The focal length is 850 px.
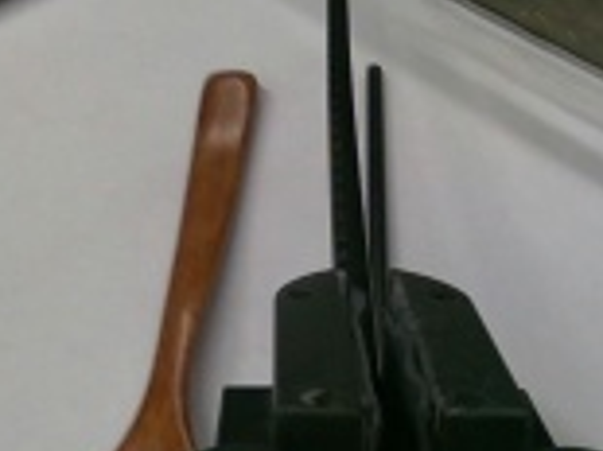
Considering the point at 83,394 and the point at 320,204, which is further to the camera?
the point at 320,204

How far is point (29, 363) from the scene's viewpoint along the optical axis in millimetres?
192

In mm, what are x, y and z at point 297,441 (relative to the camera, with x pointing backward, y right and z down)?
(-75, 0, 19)

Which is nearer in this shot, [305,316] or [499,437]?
[499,437]

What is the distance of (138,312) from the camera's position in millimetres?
197

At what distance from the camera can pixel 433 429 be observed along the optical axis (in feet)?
0.241

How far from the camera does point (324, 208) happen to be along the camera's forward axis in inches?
8.28

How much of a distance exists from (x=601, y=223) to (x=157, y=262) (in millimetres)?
105

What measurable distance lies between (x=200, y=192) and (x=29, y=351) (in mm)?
56

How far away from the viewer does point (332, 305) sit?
9.6 centimetres

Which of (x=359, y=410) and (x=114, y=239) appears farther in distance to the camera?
(x=114, y=239)

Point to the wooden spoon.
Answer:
[184, 320]

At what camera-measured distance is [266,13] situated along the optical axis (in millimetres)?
261

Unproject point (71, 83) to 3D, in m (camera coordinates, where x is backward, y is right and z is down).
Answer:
(-0.254, -0.069, -0.042)

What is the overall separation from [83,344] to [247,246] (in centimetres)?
4.5

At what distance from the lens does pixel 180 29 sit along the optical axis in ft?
0.861

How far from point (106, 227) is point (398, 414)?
14.3cm

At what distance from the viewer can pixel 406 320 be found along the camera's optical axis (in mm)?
92

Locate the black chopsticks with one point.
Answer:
[344,103]
